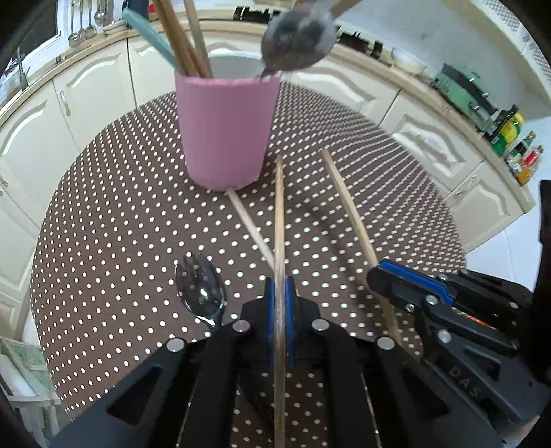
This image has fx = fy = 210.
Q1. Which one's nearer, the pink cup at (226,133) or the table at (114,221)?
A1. The pink cup

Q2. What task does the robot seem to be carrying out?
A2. Picking up utensils, perhaps to put them in a holder

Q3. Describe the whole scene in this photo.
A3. A black robotic gripper reaches over a dark surface with white polka dots, where thin wooden sticks and a black spork-like utensil lie. A pinkish-purple container holding several utensils stands near the far side. White kitchen cabinets and a cluttered counter fill the background.

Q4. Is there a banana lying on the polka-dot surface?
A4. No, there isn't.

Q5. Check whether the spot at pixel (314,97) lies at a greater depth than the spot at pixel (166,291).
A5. Yes

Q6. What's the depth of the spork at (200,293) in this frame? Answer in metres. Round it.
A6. 0.13 m

